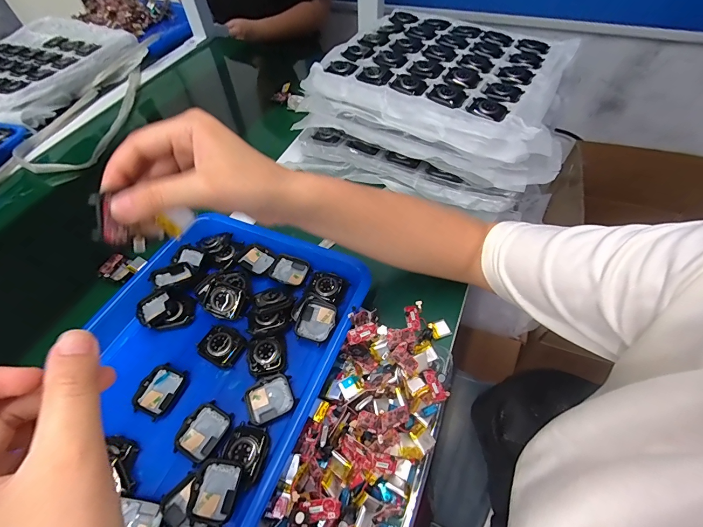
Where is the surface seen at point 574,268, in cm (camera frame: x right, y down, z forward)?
(16.2, 0.4, 25.2)

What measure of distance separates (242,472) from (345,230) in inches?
8.41

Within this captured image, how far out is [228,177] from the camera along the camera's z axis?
0.223m

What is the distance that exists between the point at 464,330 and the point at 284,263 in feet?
1.809

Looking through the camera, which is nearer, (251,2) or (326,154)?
(326,154)

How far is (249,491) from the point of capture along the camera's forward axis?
0.277m

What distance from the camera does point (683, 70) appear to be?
0.774 metres

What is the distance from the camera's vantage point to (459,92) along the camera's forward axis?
432 millimetres

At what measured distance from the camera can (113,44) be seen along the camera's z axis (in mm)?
701

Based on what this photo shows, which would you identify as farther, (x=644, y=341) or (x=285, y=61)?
(x=285, y=61)

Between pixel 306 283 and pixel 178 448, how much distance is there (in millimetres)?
191

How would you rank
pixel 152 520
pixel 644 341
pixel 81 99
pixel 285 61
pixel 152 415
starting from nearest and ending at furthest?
pixel 644 341, pixel 152 520, pixel 152 415, pixel 81 99, pixel 285 61

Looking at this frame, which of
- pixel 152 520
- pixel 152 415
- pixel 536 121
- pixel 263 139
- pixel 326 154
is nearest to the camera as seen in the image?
pixel 152 520

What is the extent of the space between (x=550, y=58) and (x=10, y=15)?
2.036 m

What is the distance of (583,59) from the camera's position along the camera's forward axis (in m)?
0.826

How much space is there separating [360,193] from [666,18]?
2.813 feet

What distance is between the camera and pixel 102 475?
13.0 centimetres

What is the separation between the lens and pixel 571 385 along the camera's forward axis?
41.8cm

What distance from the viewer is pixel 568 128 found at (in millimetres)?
1008

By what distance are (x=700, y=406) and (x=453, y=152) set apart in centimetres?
33.3

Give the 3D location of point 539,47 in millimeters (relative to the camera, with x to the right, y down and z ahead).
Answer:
(256, -294, 474)

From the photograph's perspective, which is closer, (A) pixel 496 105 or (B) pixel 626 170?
(A) pixel 496 105

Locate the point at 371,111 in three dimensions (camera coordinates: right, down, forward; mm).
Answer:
(26, -198, 454)
